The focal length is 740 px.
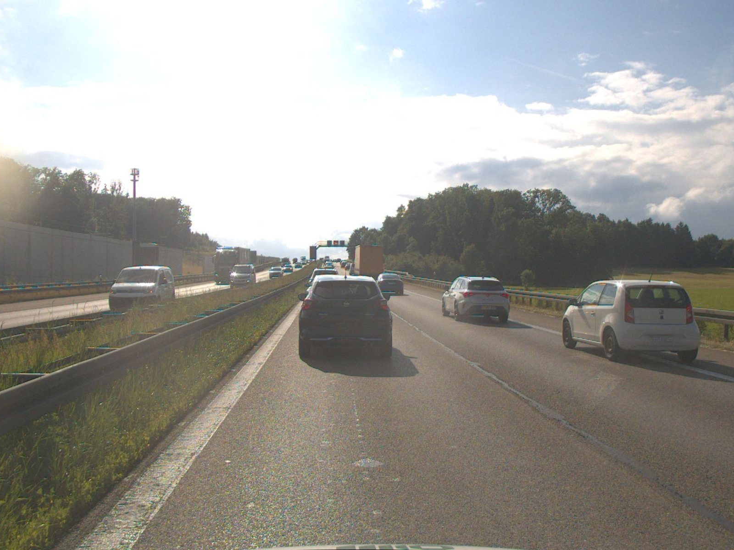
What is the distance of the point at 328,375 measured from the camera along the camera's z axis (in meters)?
11.2

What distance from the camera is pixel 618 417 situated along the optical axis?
8.14 meters

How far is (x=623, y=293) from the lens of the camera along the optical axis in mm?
13810

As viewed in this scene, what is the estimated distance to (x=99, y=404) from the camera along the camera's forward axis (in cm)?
664

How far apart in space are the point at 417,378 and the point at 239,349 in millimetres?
3863

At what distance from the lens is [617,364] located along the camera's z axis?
13.3m

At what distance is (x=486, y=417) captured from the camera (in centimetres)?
807

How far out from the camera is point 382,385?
1025 centimetres

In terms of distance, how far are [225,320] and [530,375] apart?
22.0 feet

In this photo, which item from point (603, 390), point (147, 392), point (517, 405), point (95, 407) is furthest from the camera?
point (603, 390)

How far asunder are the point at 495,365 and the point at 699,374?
10.7 ft

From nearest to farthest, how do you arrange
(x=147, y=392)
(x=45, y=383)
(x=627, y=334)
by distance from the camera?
(x=45, y=383)
(x=147, y=392)
(x=627, y=334)

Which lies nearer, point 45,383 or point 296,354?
point 45,383

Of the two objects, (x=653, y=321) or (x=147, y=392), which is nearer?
(x=147, y=392)

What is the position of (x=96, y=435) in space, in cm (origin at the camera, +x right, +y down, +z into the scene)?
(-211, 120, 576)

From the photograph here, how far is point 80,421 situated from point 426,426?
3334 mm

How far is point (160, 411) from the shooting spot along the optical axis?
7473 millimetres

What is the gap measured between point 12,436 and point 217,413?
10.5 ft

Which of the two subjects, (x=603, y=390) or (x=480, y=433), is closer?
(x=480, y=433)

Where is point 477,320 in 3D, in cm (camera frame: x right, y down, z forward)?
(373, 147, 2497)

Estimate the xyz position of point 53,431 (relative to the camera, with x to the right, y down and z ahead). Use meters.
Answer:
(-2.36, 1.13, 5.55)

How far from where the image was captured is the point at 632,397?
9554mm

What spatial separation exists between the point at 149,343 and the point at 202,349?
256 centimetres
